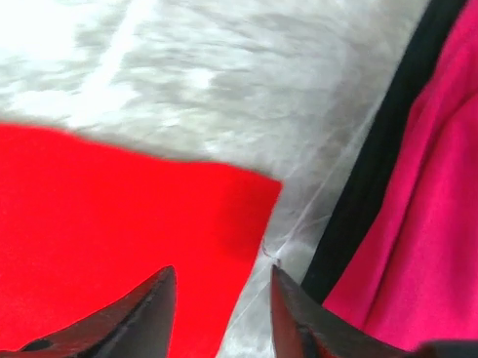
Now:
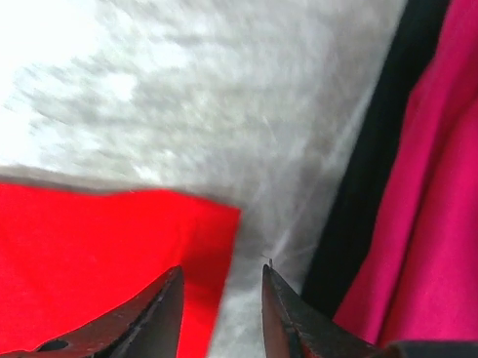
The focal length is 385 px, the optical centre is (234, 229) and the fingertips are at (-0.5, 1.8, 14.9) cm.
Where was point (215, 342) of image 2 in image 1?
[242, 294]
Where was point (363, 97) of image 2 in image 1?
[375, 103]
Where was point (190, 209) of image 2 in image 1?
[239, 179]
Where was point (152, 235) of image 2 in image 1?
[206, 199]
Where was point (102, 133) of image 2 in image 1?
[181, 112]
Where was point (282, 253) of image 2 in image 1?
[303, 221]
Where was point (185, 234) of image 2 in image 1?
[232, 200]
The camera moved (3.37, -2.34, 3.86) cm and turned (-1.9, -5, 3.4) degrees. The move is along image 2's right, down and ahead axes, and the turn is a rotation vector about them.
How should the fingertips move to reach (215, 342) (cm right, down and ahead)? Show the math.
Match in image 1: (242, 294)
Lens distortion: small
Corrected for the turn = (242, 294) rotated by (1.9, 5, -3.4) degrees = (279, 280)
Disparity in x = 279 - 215 = 64 px
Pixels from centre = 279 - 234 = 45 px
Depth = (focal length * move right - pixels from centre * move ahead) / disparity = (385 * 3.37 - 45 * 3.86) / 64 = (1297.45 - 173.7) / 64 = 1123.75 / 64 = 17.6 cm
Right of the camera = (x - centre x) * depth / focal length = (215 - 234) * 17.6 / 385 = -0.9 cm
Down from the camera = (y - centre y) * depth / focal length = (342 - 229) * 17.6 / 385 = 5.2 cm
From the fingertips = (right, down, depth) - fingertips = (-0.9, 5.2, 17.6) - (-0.5, 1.8, 14.9) = (-0.4, 3.4, 2.7) cm
Is that point where the fingertips would close? no
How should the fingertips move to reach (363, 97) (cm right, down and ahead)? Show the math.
Match in image 1: (375, 103)
Lens distortion: small
Corrected for the turn = (375, 103) rotated by (1.9, 5, -3.4) degrees = (408, 74)
Disparity in x = 408 - 363 = 45 px
Pixels from centre = 408 - 234 = 174 px
Depth = (focal length * move right - pixels from centre * move ahead) / disparity = (385 * 3.37 - 174 * 3.86) / 45 = (1297.45 - 671.64) / 45 = 625.81 / 45 = 13.9 cm
Right of the camera = (x - centre x) * depth / focal length = (363 - 234) * 13.9 / 385 = 4.7 cm
Down from the camera = (y - centre y) * depth / focal length = (97 - 229) * 13.9 / 385 = -4.8 cm
From the fingertips = (right, down, depth) - fingertips = (4.7, -4.8, 13.9) - (-0.5, 1.8, 14.9) = (5.2, -6.6, -1.0) cm
Is that point where the fingertips would close? no
